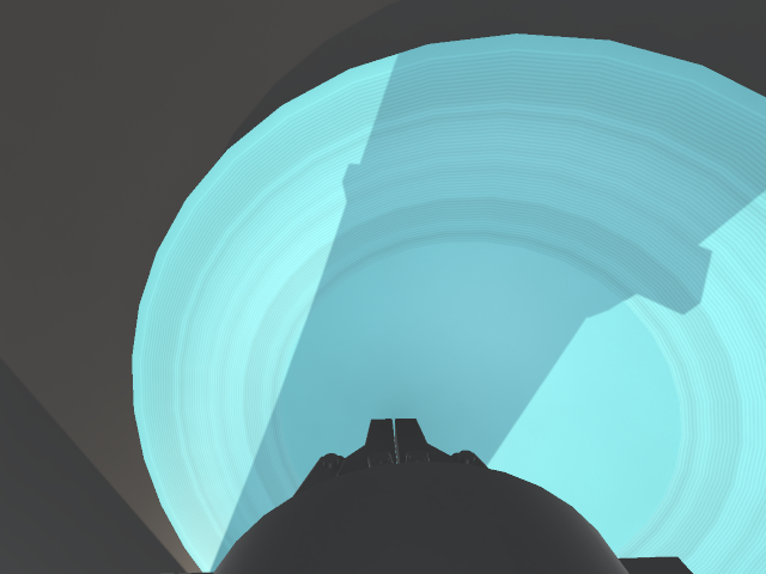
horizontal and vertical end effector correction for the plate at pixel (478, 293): 29 millimeters to the right, 53 millimeters up
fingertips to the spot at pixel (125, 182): 143 millimeters
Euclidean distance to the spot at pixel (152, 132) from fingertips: 145 millimeters
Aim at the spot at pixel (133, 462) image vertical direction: down
